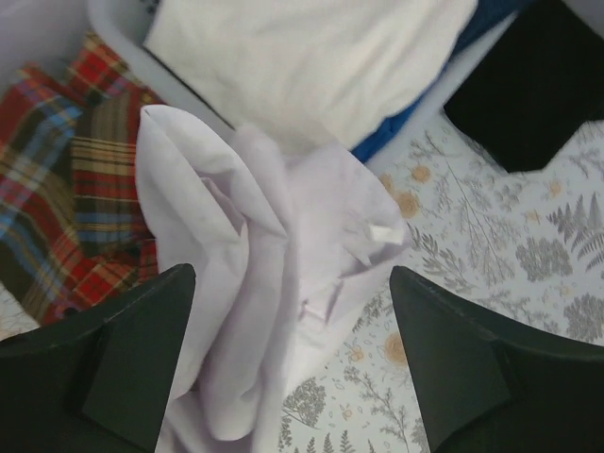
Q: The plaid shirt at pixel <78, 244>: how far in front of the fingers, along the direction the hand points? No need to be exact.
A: 8 cm.
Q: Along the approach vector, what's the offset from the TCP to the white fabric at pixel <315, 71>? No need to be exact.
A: 20 cm.
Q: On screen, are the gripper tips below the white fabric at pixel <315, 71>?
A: Yes.
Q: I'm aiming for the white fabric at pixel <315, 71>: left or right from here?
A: Right.
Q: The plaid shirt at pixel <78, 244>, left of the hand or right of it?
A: Left.
